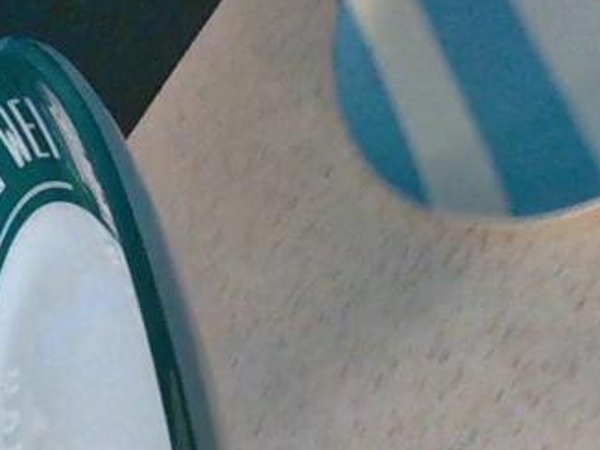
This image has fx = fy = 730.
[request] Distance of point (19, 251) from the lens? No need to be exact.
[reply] 7 inches
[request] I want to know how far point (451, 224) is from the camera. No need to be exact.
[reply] 13 inches
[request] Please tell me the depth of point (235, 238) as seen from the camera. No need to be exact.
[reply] 17 inches
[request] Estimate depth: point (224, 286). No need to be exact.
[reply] 16 inches
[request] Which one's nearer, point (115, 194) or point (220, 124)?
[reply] point (115, 194)
